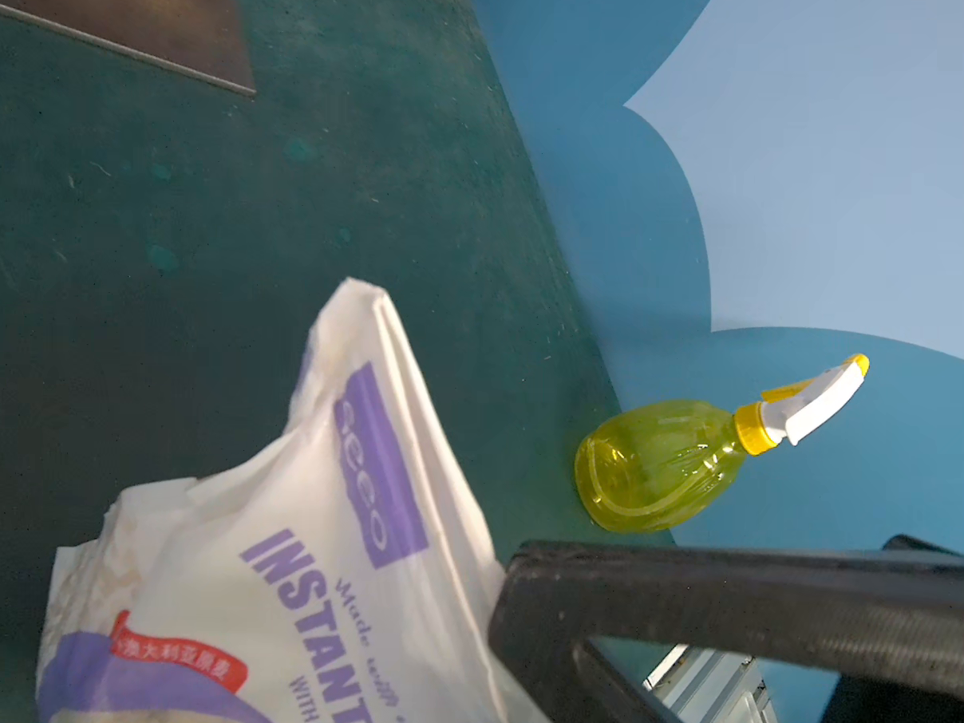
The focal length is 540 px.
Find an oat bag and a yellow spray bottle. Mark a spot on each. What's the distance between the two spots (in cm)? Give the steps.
Oat bag: pixel (275, 687), depth ≈ 11.3 cm
Yellow spray bottle: pixel (664, 458), depth ≈ 38.2 cm
Difference in the image plane ≈ 15.9 cm
Depth difference = 38.2 - 11.3 = 26.9 cm
Total distance = sqrt(difference in the image plane^2 + depth difference^2) = sqrt(15.9^2 + 26.9^2) = 31.2 cm
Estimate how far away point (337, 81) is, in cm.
35.2
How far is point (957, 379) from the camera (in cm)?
38.8
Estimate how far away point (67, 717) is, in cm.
12.7
